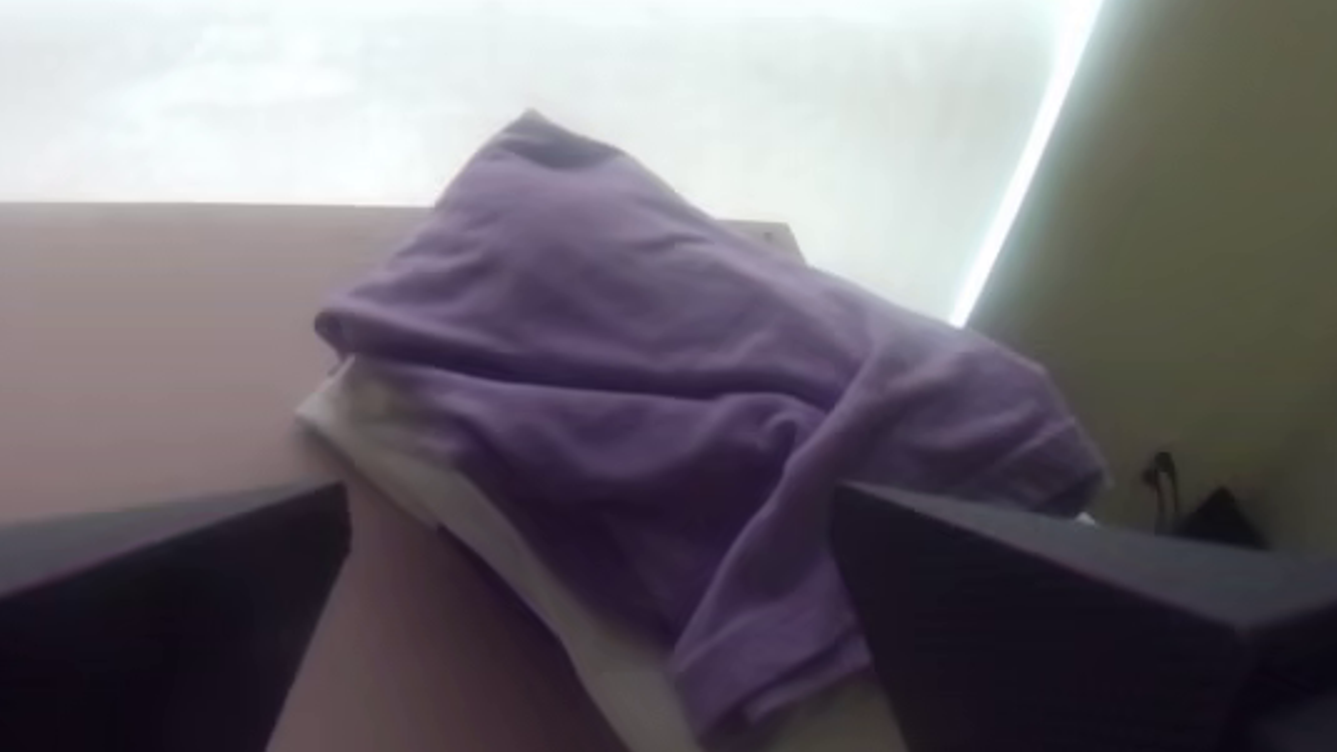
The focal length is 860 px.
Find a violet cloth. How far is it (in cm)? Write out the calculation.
Pixel: (666, 380)
Opposite edges: (541, 553), (835, 278)
Apparent span = √((835 − 541)² + (553 − 278)²) = 403 px
Actual span ≈ 14.8 cm
Depth = focal length × actual span ÷ apparent span = 860 × 14.8 ÷ 403 = 31.6 cm
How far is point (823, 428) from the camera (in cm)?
25.9
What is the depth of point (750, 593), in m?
0.242
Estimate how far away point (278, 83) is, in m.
0.664
